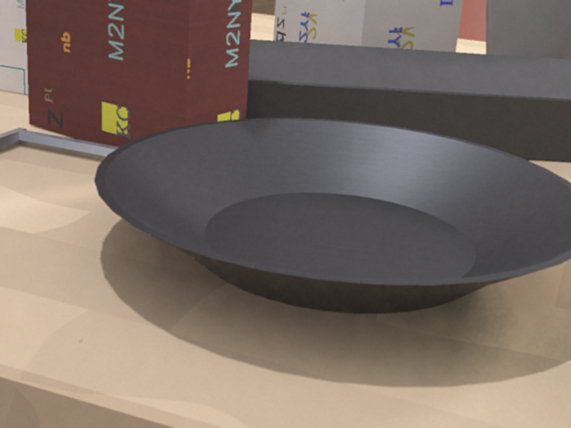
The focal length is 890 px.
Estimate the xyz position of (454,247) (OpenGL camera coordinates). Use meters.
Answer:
(0.054, -0.011, -0.284)

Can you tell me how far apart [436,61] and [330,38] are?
77 mm

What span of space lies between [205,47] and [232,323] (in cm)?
14.3

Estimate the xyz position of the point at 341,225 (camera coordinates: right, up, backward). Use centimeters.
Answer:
(1.8, -0.4, -29.5)

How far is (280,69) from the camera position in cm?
40.7

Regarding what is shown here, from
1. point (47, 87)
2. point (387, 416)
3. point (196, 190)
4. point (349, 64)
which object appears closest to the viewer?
point (387, 416)

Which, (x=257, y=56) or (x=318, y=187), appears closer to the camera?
(x=318, y=187)

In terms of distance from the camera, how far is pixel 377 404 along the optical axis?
7.93 inches

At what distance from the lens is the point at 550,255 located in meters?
0.242

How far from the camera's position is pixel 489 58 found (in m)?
0.476

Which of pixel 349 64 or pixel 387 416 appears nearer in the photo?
pixel 387 416

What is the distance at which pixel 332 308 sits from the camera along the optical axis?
241 mm

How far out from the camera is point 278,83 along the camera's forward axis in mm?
383

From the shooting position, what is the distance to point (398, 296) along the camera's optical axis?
22.5cm

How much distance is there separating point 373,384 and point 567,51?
354mm

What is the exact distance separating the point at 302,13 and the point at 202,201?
0.862ft

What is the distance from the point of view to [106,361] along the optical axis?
0.211m

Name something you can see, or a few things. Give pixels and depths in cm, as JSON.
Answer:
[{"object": "hex key", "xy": [54, 144], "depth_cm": 36.0}]
